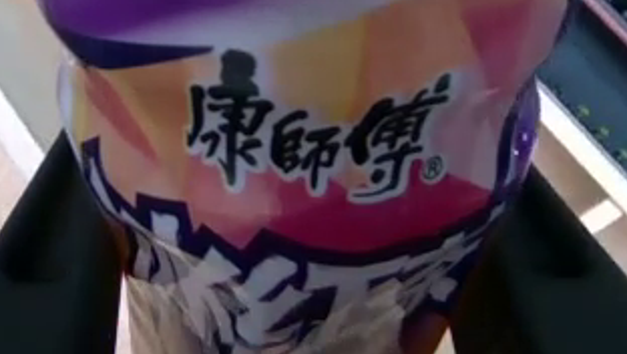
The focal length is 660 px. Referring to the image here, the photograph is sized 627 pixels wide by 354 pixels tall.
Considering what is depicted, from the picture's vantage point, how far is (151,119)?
0.068 metres

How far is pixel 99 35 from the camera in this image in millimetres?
63

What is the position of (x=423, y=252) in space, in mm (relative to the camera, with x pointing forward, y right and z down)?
(82, 13, 9)

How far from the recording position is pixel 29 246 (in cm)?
8.4

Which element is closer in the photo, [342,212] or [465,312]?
[342,212]

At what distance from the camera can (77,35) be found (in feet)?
0.213

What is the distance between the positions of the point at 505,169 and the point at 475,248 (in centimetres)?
1.3

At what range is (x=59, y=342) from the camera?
2.82 inches

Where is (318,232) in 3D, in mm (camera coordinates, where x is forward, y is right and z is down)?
(75, 0, 6)

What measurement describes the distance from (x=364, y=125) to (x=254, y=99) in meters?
0.011

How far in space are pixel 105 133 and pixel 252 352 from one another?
3.5 cm

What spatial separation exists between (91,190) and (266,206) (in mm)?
26

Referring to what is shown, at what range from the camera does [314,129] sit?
0.066 metres

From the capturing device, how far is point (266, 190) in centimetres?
7.1

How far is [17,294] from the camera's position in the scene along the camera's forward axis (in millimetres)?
76

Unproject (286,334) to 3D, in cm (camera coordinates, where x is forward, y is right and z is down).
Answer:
(8.6, -0.4, 2.0)

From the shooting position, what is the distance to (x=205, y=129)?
67 mm

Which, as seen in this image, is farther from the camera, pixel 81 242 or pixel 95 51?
pixel 81 242

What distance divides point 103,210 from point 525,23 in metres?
0.056

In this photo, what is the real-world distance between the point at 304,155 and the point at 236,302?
24mm
